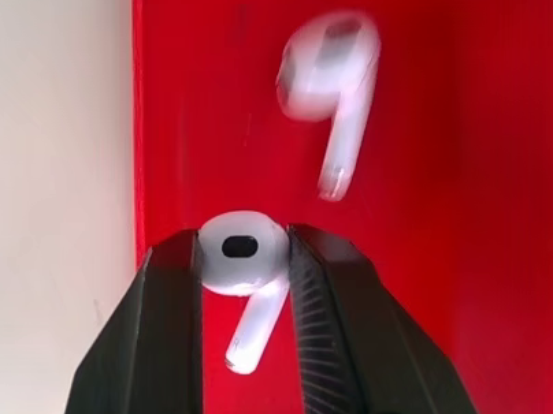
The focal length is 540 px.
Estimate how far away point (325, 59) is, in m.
0.17
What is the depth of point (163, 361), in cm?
6.4
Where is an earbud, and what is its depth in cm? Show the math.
Position in the image: (326, 78)
Edges: (278, 90), (369, 112)
Size in the image = sqrt((369 - 278)**2 + (112 - 90)**2) = 94 px
True size ~ 3.0 cm
Depth = focal length * true size / size in the image = 540 * 3.0 / 94 = 17.2 cm
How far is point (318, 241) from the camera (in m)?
0.09
